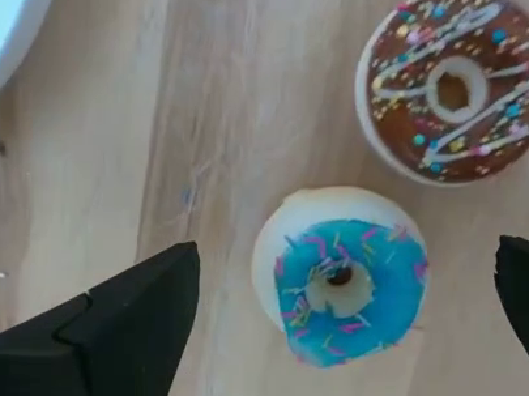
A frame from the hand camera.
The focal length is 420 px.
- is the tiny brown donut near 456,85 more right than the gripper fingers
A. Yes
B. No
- A
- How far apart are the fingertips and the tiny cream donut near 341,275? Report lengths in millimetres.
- 7 millimetres
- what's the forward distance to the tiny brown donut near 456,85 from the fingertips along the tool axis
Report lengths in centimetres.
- 0.6 centimetres
